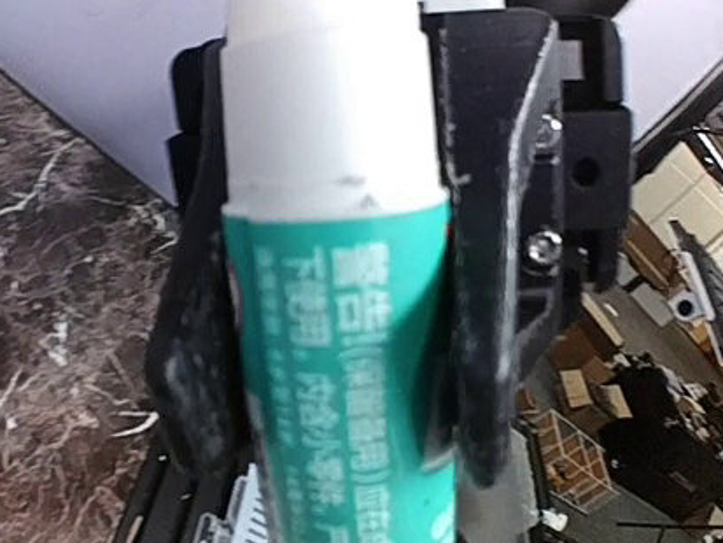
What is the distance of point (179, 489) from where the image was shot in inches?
17.21

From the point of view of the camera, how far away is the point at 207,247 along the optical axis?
2.59 inches

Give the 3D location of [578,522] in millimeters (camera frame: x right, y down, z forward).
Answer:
(1049, 1224, 2623)

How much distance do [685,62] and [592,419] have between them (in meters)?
3.023

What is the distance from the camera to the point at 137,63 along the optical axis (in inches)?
25.85

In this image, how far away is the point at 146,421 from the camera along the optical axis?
46.0 cm

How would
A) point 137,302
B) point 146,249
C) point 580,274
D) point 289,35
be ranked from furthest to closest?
point 146,249
point 137,302
point 580,274
point 289,35

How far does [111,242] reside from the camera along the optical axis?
1.855 ft

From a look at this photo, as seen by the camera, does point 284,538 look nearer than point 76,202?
Yes

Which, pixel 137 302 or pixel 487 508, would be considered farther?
pixel 487 508

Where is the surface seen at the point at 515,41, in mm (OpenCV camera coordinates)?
(26, -38, 92)

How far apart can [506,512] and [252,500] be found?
0.395m

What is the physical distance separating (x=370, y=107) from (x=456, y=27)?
5.7 centimetres

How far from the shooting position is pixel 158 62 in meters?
0.655

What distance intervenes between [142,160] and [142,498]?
17.93 inches

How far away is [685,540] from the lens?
125.73 inches

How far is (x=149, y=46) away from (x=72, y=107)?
13.9 cm

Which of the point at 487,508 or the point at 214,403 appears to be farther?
the point at 487,508

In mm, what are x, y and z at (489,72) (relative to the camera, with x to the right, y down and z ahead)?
(19, -30, 86)

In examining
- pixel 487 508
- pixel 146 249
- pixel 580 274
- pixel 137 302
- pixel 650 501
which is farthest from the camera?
pixel 650 501

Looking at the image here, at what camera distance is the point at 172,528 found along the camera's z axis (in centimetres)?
41.1

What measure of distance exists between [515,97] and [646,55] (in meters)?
0.655

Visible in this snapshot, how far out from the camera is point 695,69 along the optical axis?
0.614 metres
